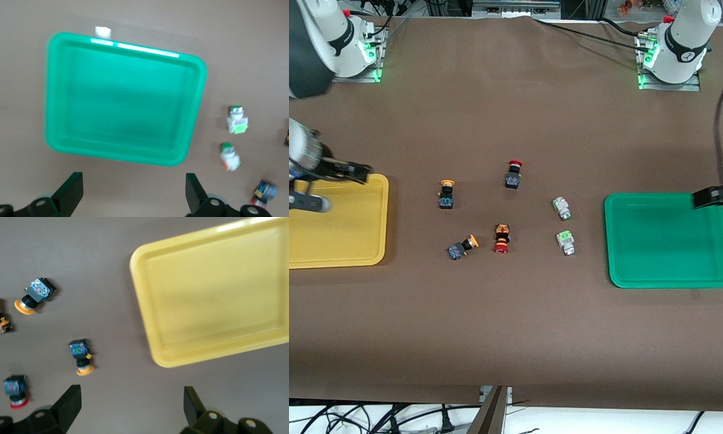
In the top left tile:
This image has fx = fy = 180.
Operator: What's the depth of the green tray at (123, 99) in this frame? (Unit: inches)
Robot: approximately 16.0 inches
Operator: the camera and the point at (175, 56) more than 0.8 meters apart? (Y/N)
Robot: N
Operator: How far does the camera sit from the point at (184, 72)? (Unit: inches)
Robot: approximately 15.6 inches
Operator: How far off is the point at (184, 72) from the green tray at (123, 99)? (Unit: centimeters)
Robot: approximately 15.1 centimeters
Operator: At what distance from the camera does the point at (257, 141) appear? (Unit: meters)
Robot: approximately 0.452 meters
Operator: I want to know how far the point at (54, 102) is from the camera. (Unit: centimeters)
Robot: approximately 37.9 centimeters
